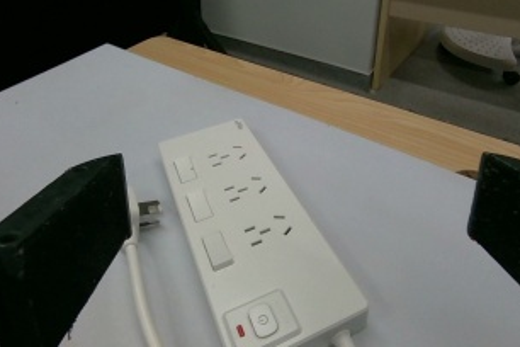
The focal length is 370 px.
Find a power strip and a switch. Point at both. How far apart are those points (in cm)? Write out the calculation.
Power strip: pixel (286, 298), depth ≈ 22.0 cm
Switch: pixel (182, 164), depth ≈ 31.7 cm
Offset across the image ≈ 11.2 cm
Depth offset = 31.7 − 22.0 = 9.7 cm
Straight-line distance = √(offset across the image² + depth offset²) = √(11.2² + 9.7²) = 14.8 cm
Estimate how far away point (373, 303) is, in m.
0.238
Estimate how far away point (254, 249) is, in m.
0.247
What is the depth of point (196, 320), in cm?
23.7
